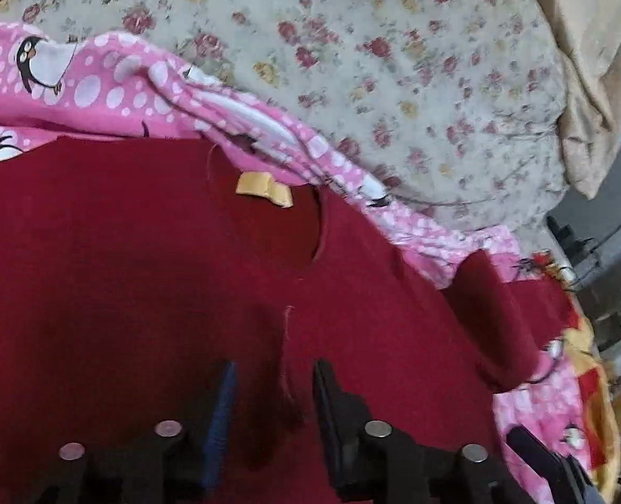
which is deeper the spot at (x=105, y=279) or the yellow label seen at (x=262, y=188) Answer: the yellow label seen at (x=262, y=188)
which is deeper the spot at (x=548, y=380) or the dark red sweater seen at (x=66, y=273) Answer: the spot at (x=548, y=380)
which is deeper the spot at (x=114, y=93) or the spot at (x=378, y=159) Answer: the spot at (x=378, y=159)
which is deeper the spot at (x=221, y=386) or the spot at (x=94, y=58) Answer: the spot at (x=94, y=58)
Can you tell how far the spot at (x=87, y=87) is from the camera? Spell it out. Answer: sixteen centimetres
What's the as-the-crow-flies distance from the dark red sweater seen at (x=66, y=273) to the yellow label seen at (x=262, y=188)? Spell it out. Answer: sixteen centimetres
